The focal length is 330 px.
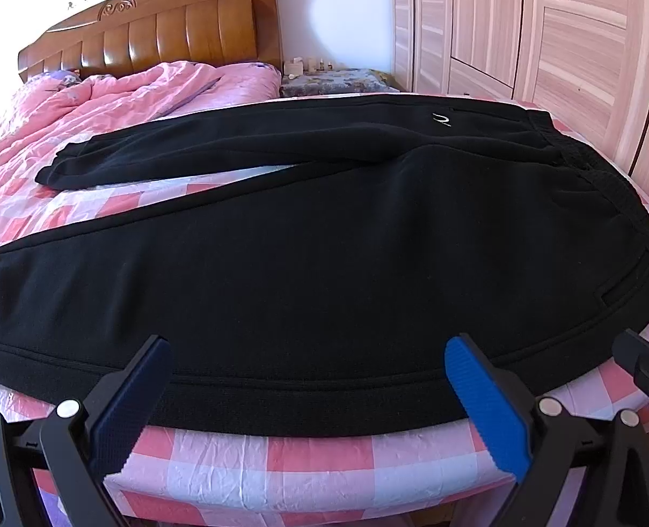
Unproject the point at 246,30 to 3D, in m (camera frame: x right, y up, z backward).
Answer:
(-0.369, 1.120, -1.275)

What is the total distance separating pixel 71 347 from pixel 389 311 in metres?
0.244

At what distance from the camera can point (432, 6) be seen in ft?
2.985

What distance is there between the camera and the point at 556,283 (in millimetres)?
213

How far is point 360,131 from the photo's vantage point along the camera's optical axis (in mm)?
337

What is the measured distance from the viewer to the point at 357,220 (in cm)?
28.2

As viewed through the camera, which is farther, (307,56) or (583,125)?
(307,56)

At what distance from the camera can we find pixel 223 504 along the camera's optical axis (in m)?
0.146

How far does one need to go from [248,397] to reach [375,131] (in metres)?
0.288

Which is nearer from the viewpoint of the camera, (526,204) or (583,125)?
(526,204)

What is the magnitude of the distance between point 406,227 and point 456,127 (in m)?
0.245

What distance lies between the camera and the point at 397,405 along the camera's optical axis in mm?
174

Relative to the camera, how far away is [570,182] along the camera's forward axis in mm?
291

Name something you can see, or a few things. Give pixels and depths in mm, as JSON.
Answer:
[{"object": "bed", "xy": [257, 461], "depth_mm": 159}]

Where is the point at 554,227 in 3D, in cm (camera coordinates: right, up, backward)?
(21.3, 3.0, -25.1)

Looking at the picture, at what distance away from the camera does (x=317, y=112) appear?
45.2cm

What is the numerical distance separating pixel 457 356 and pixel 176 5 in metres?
1.854

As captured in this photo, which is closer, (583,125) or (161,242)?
(161,242)
